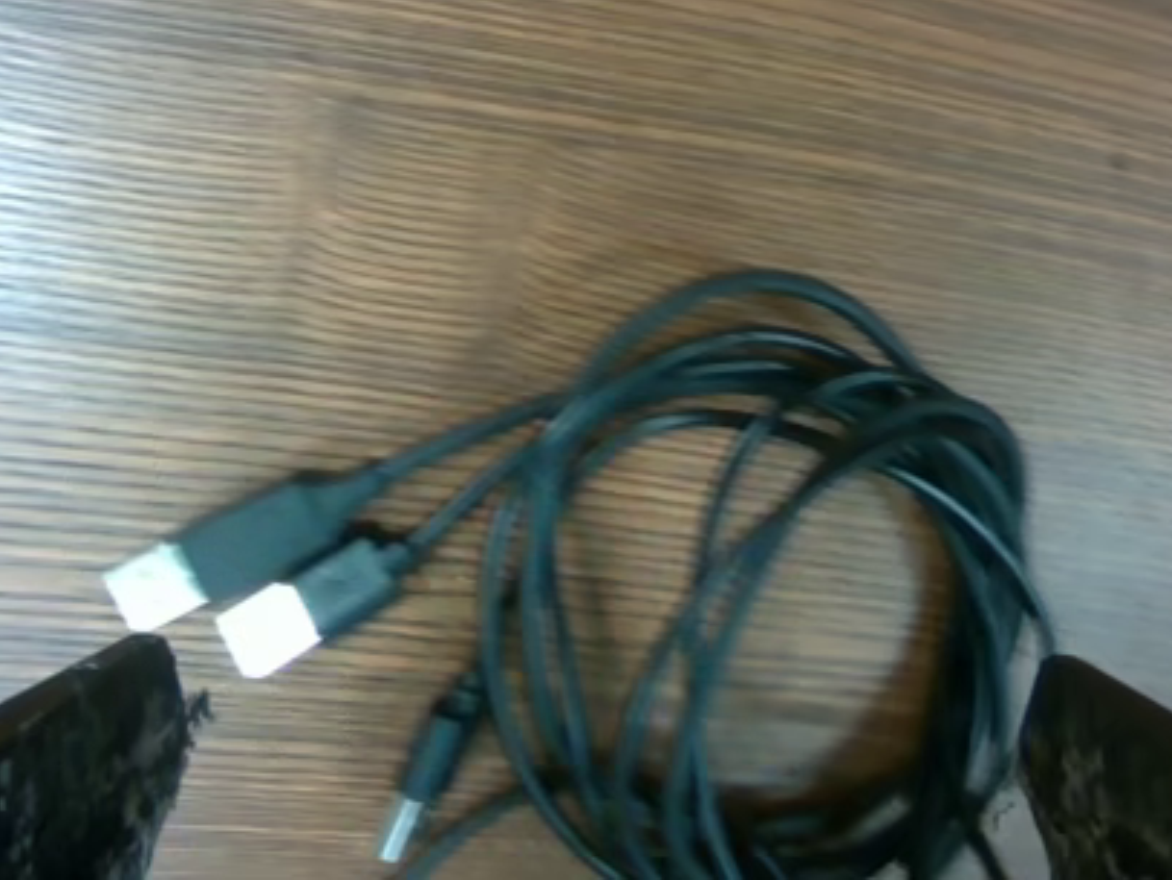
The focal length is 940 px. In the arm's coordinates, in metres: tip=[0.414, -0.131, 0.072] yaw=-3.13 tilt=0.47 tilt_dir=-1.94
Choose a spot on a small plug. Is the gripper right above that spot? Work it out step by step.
Small plug: at (457, 711)
Going straight down, the gripper lands at: (530, 540)
Gap right in the picture ≈ -0.013 m
Gap up in the picture ≈ -0.032 m
Picture right, in the arm's axes = (cos(yaw), sin(yaw)) = (cos(-3.13), sin(-3.13)) = (-1.000, -0.012)
Picture up, in the arm's axes = (-sin(yaw), cos(yaw)) = (0.012, -1.000)
Move = gap right * picture right + gap up * picture up = -0.013 * (-1.000, -0.012) + (-0.032) * (0.012, -1.000) = (0.013, 0.032) m
Goal = tip + move = (0.414, -0.131) + (0.013, 0.032) = (0.427, -0.099) m
Distance to move = sqrt(0.013^2 + 0.032^2) = 0.035 m
Lined up (within 0.02 m)? 0.035 >= 0.02, so no
